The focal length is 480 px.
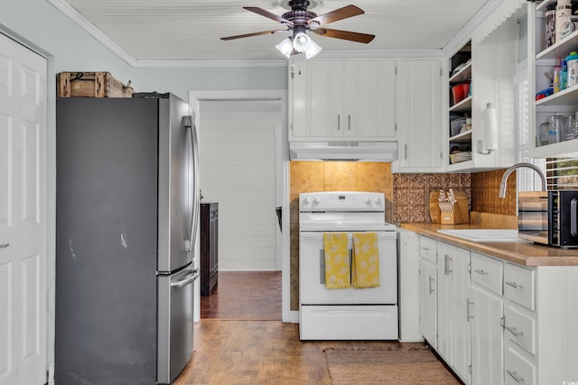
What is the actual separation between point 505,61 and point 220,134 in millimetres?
4594

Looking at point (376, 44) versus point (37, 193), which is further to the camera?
point (376, 44)

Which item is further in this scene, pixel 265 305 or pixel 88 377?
pixel 265 305

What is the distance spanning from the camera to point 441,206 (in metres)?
4.13

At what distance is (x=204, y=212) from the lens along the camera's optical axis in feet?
17.9

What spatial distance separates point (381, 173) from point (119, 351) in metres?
2.70

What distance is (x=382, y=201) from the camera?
4.23 m

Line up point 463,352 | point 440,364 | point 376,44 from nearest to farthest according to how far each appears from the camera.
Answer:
point 463,352 → point 440,364 → point 376,44

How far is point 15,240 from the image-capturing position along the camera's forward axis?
2676 millimetres

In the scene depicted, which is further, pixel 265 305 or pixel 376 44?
pixel 265 305

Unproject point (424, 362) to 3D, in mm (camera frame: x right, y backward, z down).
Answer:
(941, -3330, 1189)

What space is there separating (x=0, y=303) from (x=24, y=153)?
0.85 metres

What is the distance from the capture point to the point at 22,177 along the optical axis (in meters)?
2.76

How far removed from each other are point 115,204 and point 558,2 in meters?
2.64

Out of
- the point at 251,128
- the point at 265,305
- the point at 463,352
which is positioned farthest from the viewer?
the point at 251,128

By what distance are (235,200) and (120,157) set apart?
432cm

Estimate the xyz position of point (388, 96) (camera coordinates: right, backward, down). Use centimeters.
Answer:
(86, -412, -83)

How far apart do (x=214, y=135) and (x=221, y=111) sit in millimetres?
400

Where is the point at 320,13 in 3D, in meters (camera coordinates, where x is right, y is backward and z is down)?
(0.22, -3.39, -1.28)

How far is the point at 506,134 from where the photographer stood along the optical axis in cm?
342

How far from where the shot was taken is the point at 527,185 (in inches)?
130

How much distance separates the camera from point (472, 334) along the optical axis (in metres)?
2.60

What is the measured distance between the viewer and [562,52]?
2371 mm
